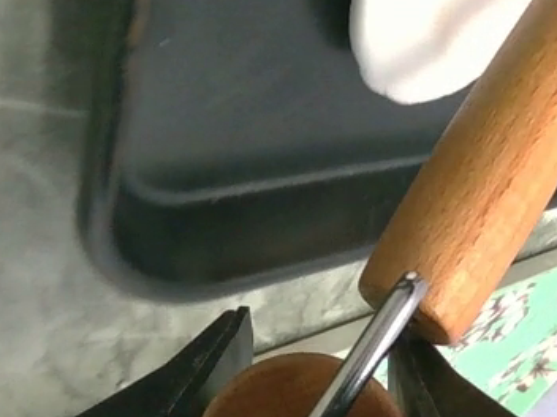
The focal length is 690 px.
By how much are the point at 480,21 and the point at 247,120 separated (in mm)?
70

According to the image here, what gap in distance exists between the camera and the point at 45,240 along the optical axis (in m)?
0.171

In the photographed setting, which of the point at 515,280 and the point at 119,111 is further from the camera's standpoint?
the point at 515,280

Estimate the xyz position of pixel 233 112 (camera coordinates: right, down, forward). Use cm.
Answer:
(-1.1, -2.4, 17.4)

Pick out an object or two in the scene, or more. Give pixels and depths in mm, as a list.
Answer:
- black baking tray (214, 182): 188 mm
- wooden roller (522, 127): 128 mm

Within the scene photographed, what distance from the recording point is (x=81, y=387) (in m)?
0.222

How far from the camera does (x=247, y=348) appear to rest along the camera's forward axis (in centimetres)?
14.4

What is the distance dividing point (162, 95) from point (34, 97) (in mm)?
28

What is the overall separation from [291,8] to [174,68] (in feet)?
0.101

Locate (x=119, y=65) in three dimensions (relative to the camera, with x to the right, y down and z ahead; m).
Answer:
(-0.027, -0.024, 0.121)

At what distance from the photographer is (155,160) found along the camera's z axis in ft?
0.562

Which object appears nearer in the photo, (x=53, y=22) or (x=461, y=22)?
(x=53, y=22)

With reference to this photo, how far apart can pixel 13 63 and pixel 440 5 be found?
0.340ft

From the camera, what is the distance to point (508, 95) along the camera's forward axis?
0.132 m

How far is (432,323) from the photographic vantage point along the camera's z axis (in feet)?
0.394

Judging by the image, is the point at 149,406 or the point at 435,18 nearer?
the point at 149,406

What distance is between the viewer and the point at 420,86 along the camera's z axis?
19.2 centimetres

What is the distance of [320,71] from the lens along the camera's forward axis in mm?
180
